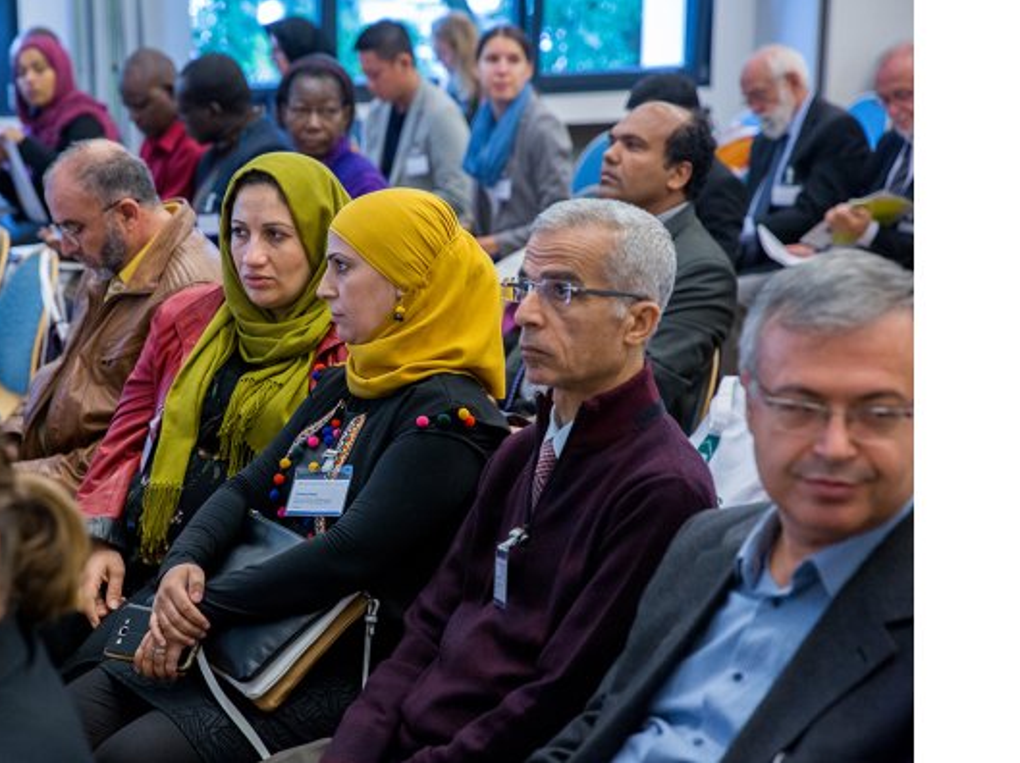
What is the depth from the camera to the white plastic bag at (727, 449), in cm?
285.4
